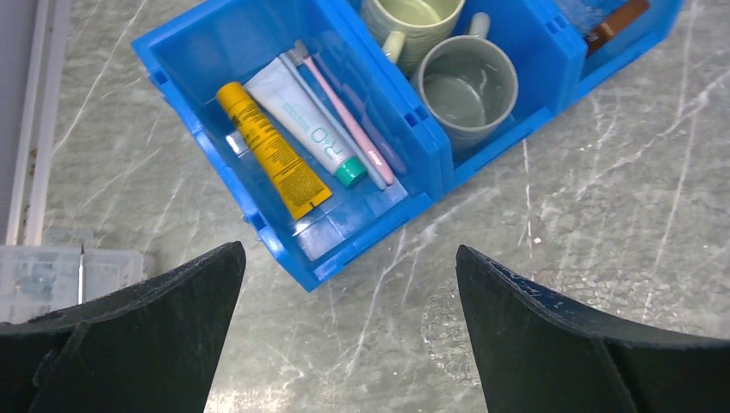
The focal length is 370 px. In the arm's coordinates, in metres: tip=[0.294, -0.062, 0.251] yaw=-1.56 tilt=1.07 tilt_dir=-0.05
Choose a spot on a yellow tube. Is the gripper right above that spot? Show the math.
Yellow tube: at (302, 189)
Spot straight below the gripper: (334, 264)
Error right in the image: about -0.033 m
Error up in the image: about 0.075 m
Image right, in the arm's axes = (cos(yaw), sin(yaw)) = (cos(-1.56), sin(-1.56)) = (0.011, -1.000)
Image up, in the arm's axes = (-sin(yaw), cos(yaw)) = (1.000, 0.011)
Move = error right * image right + error up * image up = -0.033 * (0.011, -1.000) + 0.075 * (1.000, 0.011) = (0.075, 0.034) m
Goal = tip + move = (0.294, -0.062) + (0.075, 0.034) = (0.369, -0.028) m
Distance to move = sqrt(0.075^2 + 0.034^2) = 0.082 m
Lined up (within 0.02 m)? 0.082 >= 0.02, so no
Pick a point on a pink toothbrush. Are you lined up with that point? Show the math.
Pink toothbrush: at (353, 126)
Spot straight below the gripper: (334, 264)
Error right in the image: about 0.017 m
Error up in the image: about 0.144 m
Image right, in the arm's axes = (cos(yaw), sin(yaw)) = (cos(-1.56), sin(-1.56)) = (0.011, -1.000)
Image up, in the arm's axes = (-sin(yaw), cos(yaw)) = (1.000, 0.011)
Move = error right * image right + error up * image up = 0.017 * (0.011, -1.000) + 0.144 * (1.000, 0.011) = (0.144, -0.015) m
Goal = tip + move = (0.294, -0.062) + (0.144, -0.015) = (0.438, -0.077) m
Distance to move = sqrt(0.144^2 + (-0.015)^2) = 0.145 m
Lined up (within 0.02 m)? 0.145 >= 0.02, so no
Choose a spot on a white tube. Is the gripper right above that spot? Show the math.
White tube: at (275, 89)
Spot straight below the gripper: (334, 264)
Error right in the image: about -0.065 m
Error up in the image: about 0.181 m
Image right, in the arm's axes = (cos(yaw), sin(yaw)) = (cos(-1.56), sin(-1.56)) = (0.011, -1.000)
Image up, in the arm's axes = (-sin(yaw), cos(yaw)) = (1.000, 0.011)
Move = error right * image right + error up * image up = -0.065 * (0.011, -1.000) + 0.181 * (1.000, 0.011) = (0.180, 0.067) m
Goal = tip + move = (0.294, -0.062) + (0.180, 0.067) = (0.474, 0.005) m
Distance to move = sqrt(0.180^2 + 0.067^2) = 0.192 m
Lined up (within 0.02 m)? 0.192 >= 0.02, so no
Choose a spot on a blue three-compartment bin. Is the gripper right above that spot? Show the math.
Blue three-compartment bin: at (208, 49)
Spot straight below the gripper: (334, 264)
Error right in the image: about -0.116 m
Error up in the image: about 0.184 m
Image right, in the arm's axes = (cos(yaw), sin(yaw)) = (cos(-1.56), sin(-1.56)) = (0.011, -1.000)
Image up, in the arm's axes = (-sin(yaw), cos(yaw)) = (1.000, 0.011)
Move = error right * image right + error up * image up = -0.116 * (0.011, -1.000) + 0.184 * (1.000, 0.011) = (0.183, 0.118) m
Goal = tip + move = (0.294, -0.062) + (0.183, 0.118) = (0.477, 0.056) m
Distance to move = sqrt(0.183^2 + 0.118^2) = 0.218 m
Lined up (within 0.02 m)? 0.218 >= 0.02, so no
